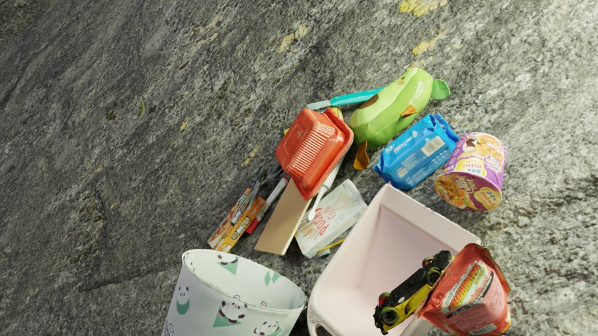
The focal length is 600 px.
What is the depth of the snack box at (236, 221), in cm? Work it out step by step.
Opposite edges: (257, 196), (216, 250)
Real size parallel to the image plane ≈ 15.1 cm
Size in the image = √((257 - 216)² + (250 - 196)²) = 68 px
Distance = focal length · real size / size in the image = 600 · 15.1 / 68 = 133.2 cm
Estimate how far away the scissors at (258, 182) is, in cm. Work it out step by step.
Opposite edges: (280, 167), (237, 210)
Real size parallel to the image plane ≈ 13.3 cm
Size in the image = √((280 - 237)² + (210 - 167)²) = 61 px
Distance = focal length · real size / size in the image = 600 · 13.3 / 61 = 130.8 cm
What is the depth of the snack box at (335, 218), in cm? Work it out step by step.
Opposite edges: (298, 246), (360, 193)
Real size parallel to the image plane ≈ 16.0 cm
Size in the image = √((360 - 298)² + (246 - 193)²) = 82 px
Distance = focal length · real size / size in the image = 600 · 16.0 / 82 = 117.1 cm
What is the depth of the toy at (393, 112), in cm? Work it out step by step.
Opposite edges: (353, 166), (446, 84)
Real size parallel to the image plane ≈ 24.2 cm
Size in the image = √((446 - 353)² + (166 - 84)²) = 124 px
Distance = focal length · real size / size in the image = 600 · 24.2 / 124 = 117.1 cm
